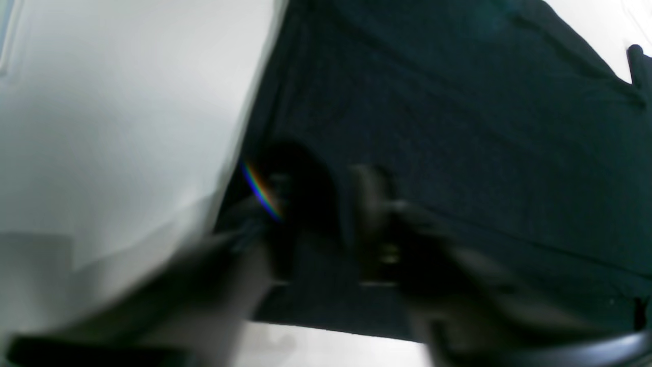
the point at (x=96, y=277) depth from viewpoint: 12.6 centimeters
the point at (x=156, y=81) depth from viewpoint: 14.4 centimeters
the point at (x=220, y=153) depth from viewpoint: 15.0 centimeters
